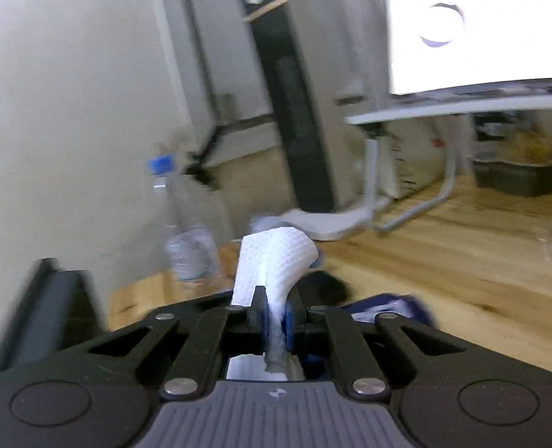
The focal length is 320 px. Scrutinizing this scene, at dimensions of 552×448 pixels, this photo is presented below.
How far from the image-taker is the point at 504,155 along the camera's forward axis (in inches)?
20.48

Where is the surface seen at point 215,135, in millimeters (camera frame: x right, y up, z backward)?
(-139, 202, -702)

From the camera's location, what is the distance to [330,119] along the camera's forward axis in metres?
0.581

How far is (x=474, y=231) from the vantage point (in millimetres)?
437

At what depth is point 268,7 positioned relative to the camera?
511 mm

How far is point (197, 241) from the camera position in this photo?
42.0 centimetres

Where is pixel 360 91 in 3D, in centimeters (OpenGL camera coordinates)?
(24.0, 37.7, -83.1)

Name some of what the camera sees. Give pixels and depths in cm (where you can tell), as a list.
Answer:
- water bottle stands (187, 229)
- black tower heater (295, 100): 58.0 cm
- white paper towel (274, 261)
- blue can (390, 308)

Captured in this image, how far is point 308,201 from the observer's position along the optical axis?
65.5cm

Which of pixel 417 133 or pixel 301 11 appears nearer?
pixel 301 11

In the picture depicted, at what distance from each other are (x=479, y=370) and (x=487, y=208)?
0.567 m

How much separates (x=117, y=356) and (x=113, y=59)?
73.0 cm

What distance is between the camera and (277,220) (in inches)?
21.64

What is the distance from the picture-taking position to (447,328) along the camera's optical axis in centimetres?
27.2

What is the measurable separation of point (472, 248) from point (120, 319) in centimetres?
55.8

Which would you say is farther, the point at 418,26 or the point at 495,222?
the point at 495,222

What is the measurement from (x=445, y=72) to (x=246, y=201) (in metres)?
0.554

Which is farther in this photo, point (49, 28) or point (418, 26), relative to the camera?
point (49, 28)
